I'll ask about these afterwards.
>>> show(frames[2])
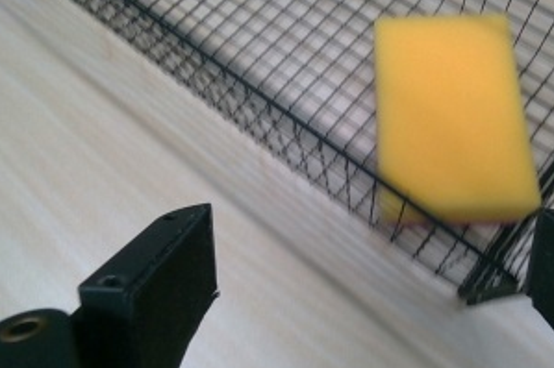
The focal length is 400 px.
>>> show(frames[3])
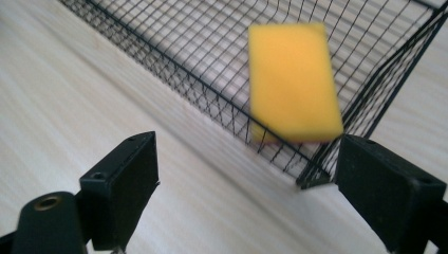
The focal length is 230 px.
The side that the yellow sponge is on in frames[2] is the right.
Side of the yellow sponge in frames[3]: right.
